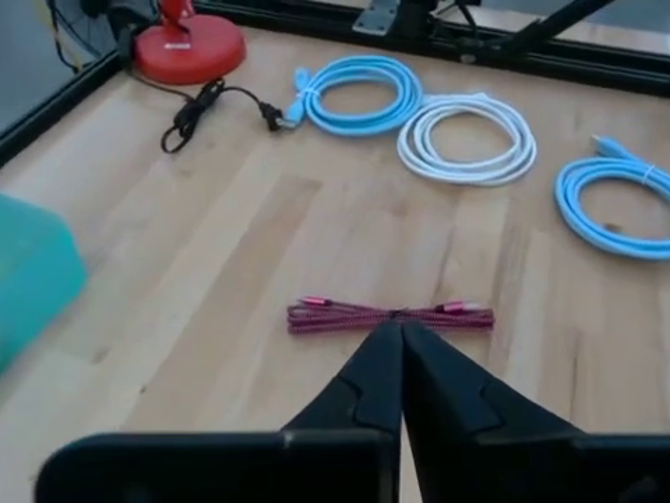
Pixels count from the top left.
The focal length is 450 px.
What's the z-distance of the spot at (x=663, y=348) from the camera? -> 35.0 cm
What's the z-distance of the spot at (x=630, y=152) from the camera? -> 47.7 cm
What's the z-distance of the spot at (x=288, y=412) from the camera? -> 33.3 cm
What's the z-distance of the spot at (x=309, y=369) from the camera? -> 35.3 cm
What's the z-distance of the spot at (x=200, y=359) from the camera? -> 36.2 cm
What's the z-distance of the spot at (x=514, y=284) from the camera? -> 39.4 cm
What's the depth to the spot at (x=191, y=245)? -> 43.6 cm
